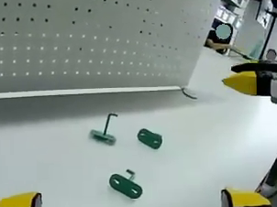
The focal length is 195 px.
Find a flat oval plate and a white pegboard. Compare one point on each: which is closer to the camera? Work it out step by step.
Flat oval plate: pixel (149, 139), depth ≈ 32.7 cm
White pegboard: pixel (64, 5), depth ≈ 29.6 cm
Comparison: 29.6 < 32.7
Closer: white pegboard
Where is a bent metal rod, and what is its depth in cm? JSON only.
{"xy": [105, 133], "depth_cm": 31.4}
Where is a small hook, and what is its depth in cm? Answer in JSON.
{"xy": [126, 185], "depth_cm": 22.8}
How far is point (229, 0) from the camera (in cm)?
339.8
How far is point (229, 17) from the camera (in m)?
3.672
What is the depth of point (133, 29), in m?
0.399
